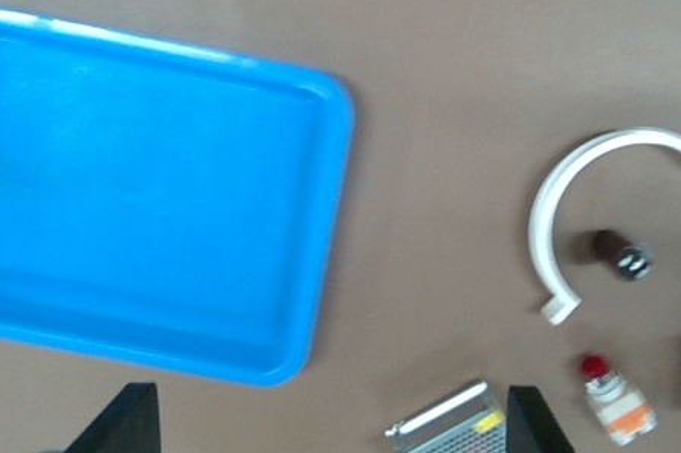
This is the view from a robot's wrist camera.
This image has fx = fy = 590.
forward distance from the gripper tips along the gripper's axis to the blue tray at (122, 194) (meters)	0.32
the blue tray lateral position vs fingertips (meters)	left: 0.19
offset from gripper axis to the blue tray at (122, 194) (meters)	left: 0.19, then up: 0.03
